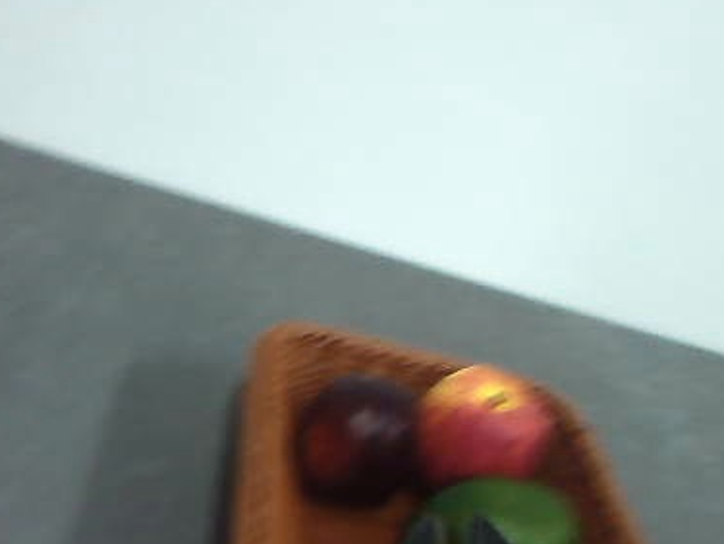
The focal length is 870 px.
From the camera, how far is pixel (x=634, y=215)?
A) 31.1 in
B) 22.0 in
A) 31.1 in
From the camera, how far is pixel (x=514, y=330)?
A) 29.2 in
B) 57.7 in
A) 29.2 in
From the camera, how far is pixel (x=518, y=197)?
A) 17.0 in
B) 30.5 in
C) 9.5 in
B) 30.5 in
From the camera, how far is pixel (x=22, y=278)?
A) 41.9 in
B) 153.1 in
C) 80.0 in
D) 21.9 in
D) 21.9 in
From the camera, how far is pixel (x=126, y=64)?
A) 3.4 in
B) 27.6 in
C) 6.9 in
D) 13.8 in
B) 27.6 in
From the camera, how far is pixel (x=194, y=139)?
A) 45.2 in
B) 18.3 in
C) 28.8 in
C) 28.8 in
